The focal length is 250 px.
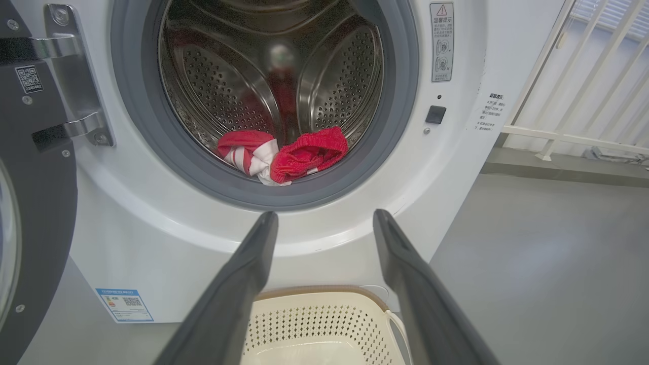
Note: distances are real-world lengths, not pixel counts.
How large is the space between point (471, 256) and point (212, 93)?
2.973 ft

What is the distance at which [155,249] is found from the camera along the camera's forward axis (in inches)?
14.14

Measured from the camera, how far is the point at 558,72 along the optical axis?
4.029ft

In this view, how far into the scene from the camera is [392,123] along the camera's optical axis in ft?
1.038

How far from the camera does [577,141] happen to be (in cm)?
139.7

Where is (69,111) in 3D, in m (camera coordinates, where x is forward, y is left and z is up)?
(0.231, 0.256, 0.084)

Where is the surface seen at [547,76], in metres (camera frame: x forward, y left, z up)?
(1.243, -1.172, 0.630)

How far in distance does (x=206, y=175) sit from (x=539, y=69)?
1.641m

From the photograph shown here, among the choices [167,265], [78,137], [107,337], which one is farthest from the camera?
[107,337]

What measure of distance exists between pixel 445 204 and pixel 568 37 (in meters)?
1.473

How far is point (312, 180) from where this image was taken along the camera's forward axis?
38.9 centimetres

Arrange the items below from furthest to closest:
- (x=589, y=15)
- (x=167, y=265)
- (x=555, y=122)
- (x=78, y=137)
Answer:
(x=555, y=122) → (x=589, y=15) → (x=167, y=265) → (x=78, y=137)

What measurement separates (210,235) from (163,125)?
0.171 metres

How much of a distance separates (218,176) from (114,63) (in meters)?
0.164

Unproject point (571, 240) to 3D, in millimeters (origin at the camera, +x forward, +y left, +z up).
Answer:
(935, -972, -176)

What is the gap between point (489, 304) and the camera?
65.1 centimetres

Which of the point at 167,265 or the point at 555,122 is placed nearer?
the point at 167,265

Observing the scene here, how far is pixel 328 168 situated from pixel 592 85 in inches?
68.62

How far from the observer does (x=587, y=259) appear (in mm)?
849

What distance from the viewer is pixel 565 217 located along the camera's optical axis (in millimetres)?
1071

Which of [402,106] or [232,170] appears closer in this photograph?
[402,106]

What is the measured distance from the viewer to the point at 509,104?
0.305 metres

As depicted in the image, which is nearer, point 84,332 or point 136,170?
point 136,170
